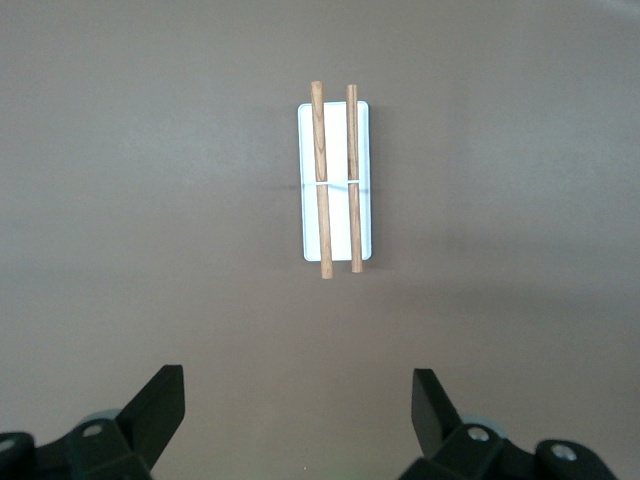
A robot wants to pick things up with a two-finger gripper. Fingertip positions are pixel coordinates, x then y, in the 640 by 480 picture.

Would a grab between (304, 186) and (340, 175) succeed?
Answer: Yes

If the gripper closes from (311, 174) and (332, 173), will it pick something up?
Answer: Yes

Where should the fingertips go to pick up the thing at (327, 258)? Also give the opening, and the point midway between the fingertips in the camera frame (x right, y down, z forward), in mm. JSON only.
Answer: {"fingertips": [[308, 184], [336, 182]], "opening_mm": 35, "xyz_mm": [-1, -79, 505]}

